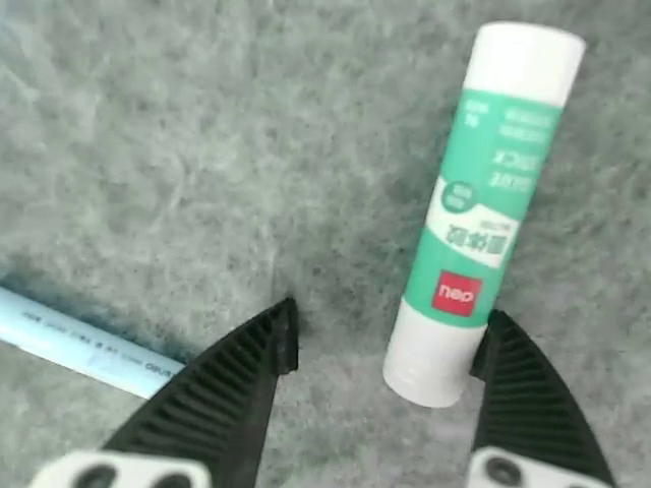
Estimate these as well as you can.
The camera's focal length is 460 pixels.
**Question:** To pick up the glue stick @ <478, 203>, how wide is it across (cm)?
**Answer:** 2.0 cm

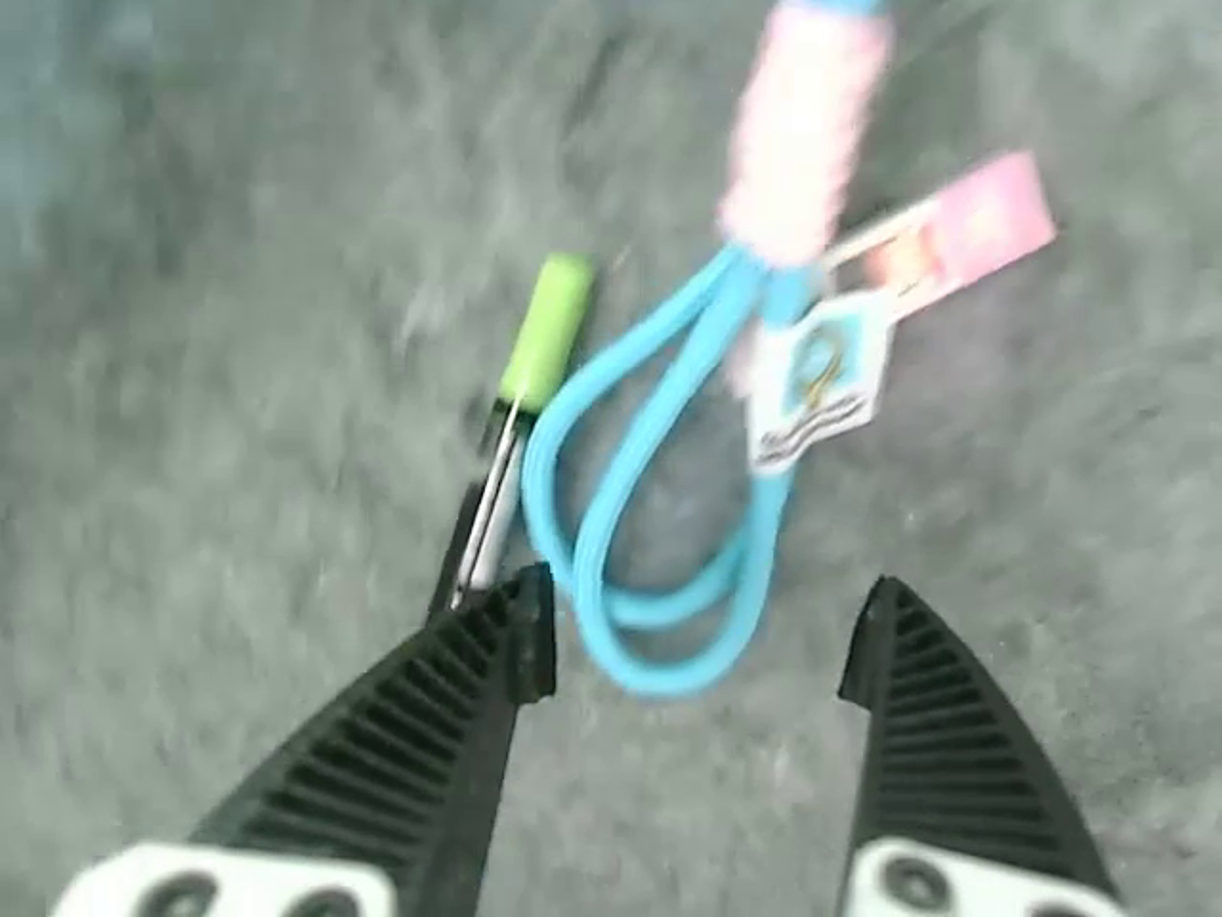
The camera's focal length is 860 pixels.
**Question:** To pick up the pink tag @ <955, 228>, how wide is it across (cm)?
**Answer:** 1.7 cm

